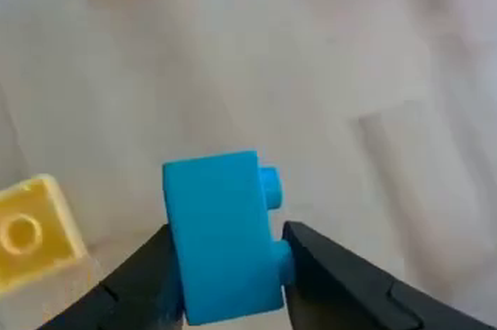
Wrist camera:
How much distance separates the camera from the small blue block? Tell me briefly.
Somewhere near 9.0 cm.
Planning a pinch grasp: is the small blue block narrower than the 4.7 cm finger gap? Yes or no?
Yes
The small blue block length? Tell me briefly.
around 3.2 cm
